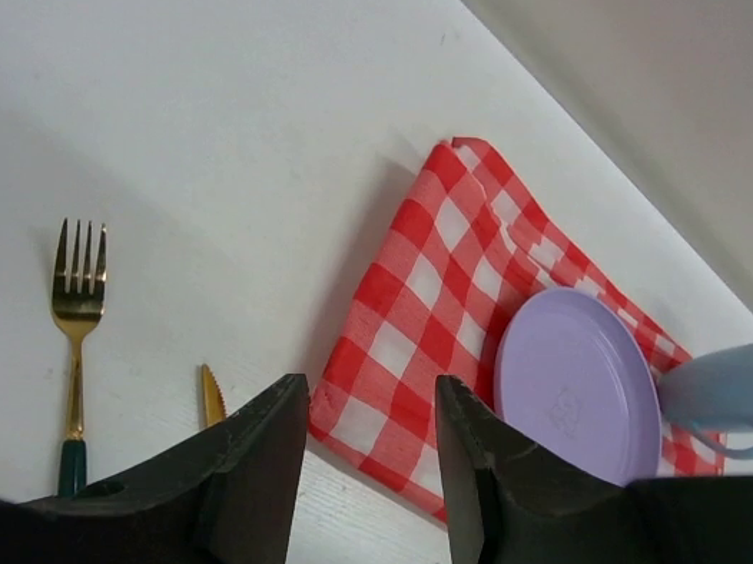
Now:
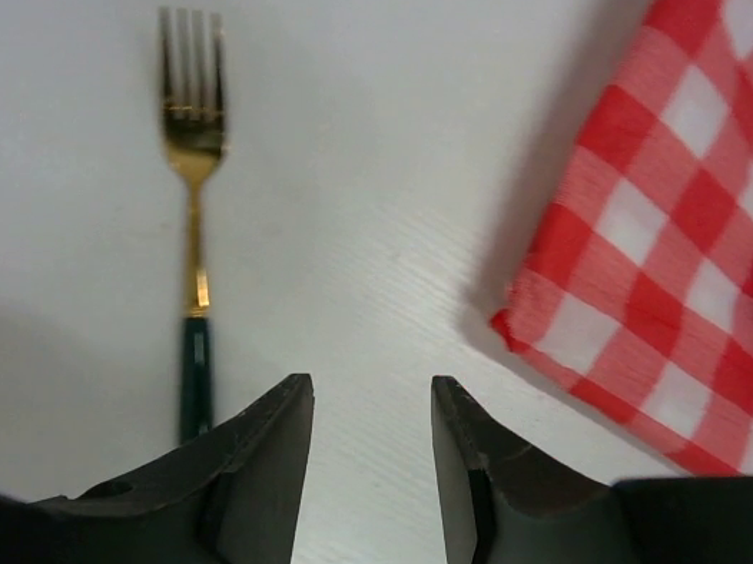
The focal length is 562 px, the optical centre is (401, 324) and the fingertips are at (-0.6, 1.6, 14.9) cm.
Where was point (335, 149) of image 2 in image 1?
[184, 311]
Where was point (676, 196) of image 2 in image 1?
[419, 332]
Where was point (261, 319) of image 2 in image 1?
[126, 439]
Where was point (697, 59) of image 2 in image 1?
[423, 251]
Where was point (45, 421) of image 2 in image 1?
out of view
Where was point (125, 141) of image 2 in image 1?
[21, 309]
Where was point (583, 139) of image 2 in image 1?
[358, 296]
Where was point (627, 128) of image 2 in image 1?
[385, 289]
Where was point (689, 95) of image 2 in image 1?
[421, 271]
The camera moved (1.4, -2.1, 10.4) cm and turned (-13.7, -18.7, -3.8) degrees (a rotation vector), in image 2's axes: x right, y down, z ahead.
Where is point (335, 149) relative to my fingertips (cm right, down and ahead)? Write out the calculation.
Match in image 1: (184, 311)
Lens distortion: small
Corrected for the turn = (184, 311) rotated by (13.7, 18.7, 3.8) degrees = (380, 170)
Shift in x = 380 - 335 = 45 px
Pixels from centre = 380 - 401 = -21 px
Depth = (focal length × move right - pixels from centre × move ahead) / shift = (562 × 1.4 - (-21) × 10.4) / 45 = (786.8 - (-218.4)) / 45 = 1005.2 / 45 = 22.3 cm
Right of the camera = (x - centre x) × depth / focal length = (335 - 401) × 22.3 / 562 = -2.6 cm
Down from the camera = (y - centre y) × depth / focal length = (149 - 324) × 22.3 / 562 = -6.9 cm
Offset = (right, down, depth) - fingertips = (-2.6, -6.9, 22.3) - (-0.6, 1.6, 14.9) = (-2.0, -8.5, 7.4) cm
Between the fingers? no
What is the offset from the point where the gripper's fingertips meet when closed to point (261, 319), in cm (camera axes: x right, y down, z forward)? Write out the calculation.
Match in image 1: (126, 439)
Lens distortion: small
Corrected for the turn = (126, 439) rotated by (13.7, 18.7, 3.8) degrees = (329, 287)
Shift in x = 329 - 261 = 68 px
Pixels from centre = 329 - 401 = -72 px
Depth = (focal length × move right - pixels from centre × move ahead) / shift = (562 × 1.4 - (-72) × 10.4) / 68 = (786.8 - (-748.8)) / 68 = 1535.6 / 68 = 22.6 cm
Right of the camera = (x - centre x) × depth / focal length = (261 - 401) × 22.6 / 562 = -5.6 cm
Down from the camera = (y - centre y) × depth / focal length = (319 - 324) × 22.6 / 562 = -0.2 cm
Offset = (right, down, depth) - fingertips = (-5.6, -0.2, 22.6) - (-0.6, 1.6, 14.9) = (-5.0, -1.8, 7.7) cm
Between the fingers? no
